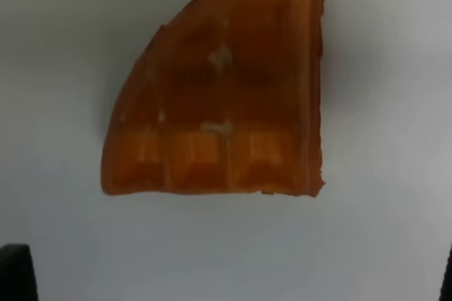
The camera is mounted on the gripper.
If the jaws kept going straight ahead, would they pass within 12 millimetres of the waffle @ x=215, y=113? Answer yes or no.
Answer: No.
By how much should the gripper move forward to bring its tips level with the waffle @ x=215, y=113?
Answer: 6.3 centimetres.
